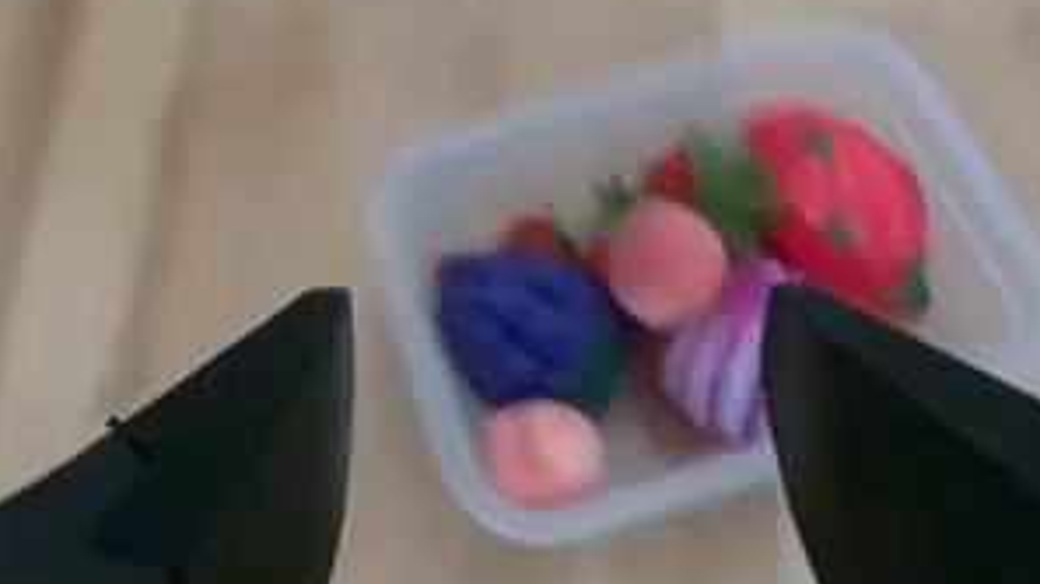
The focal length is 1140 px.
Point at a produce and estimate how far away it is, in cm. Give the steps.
Position in the image: (670, 292)
Edges: (621, 222), (705, 306)
Apparent size = √((705 − 621)² + (306 − 222)²) = 119 px
True size ≈ 3.1 cm
Distance = focal length × true size ÷ apparent size = 1140 × 3.1 ÷ 119 = 29.7 cm
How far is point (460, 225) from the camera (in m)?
0.335
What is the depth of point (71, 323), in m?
0.352
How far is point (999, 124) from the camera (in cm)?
37.9
